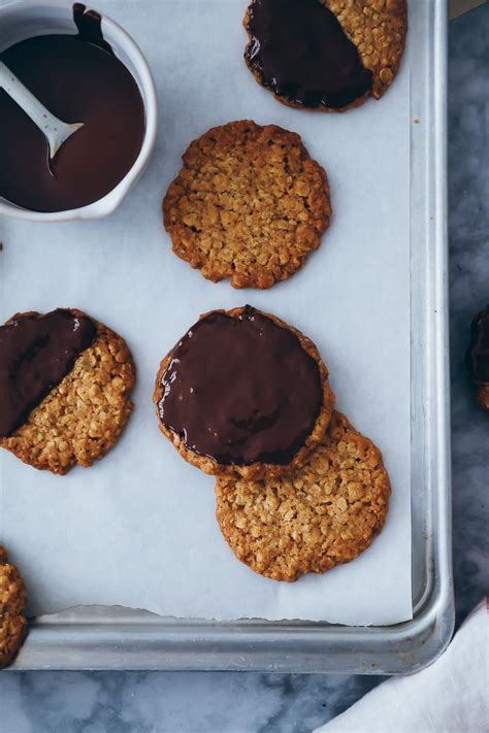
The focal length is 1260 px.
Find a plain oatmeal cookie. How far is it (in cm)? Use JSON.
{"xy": [308, 507], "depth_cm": 54.2}
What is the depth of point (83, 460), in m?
0.55
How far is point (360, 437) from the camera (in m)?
0.55
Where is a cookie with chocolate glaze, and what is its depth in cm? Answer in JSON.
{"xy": [242, 395], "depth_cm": 53.2}
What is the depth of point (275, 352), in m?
0.54
